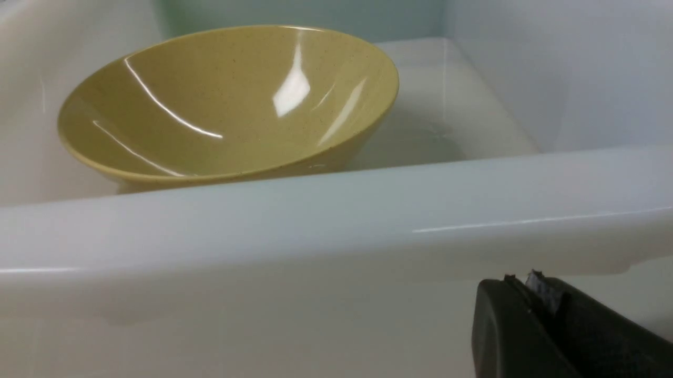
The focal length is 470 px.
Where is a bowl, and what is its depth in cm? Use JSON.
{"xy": [246, 103], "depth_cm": 40.7}
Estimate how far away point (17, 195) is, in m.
0.26
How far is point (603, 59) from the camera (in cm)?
30.7
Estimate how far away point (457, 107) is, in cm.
45.3
